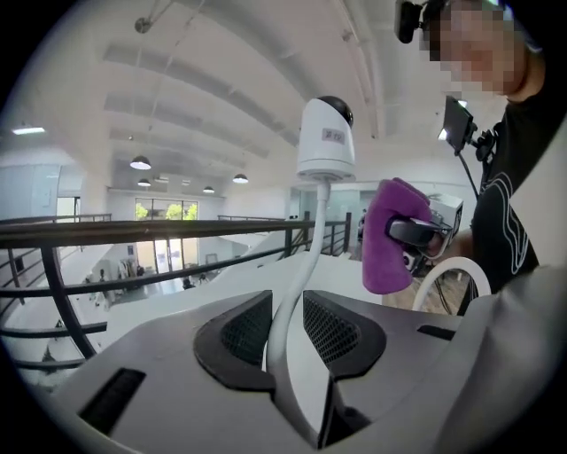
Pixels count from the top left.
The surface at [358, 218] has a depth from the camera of 5.47 m.
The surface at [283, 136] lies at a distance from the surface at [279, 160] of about 1.42 m.
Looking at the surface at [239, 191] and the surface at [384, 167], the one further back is the surface at [239, 191].
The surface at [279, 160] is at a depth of 5.52 m.
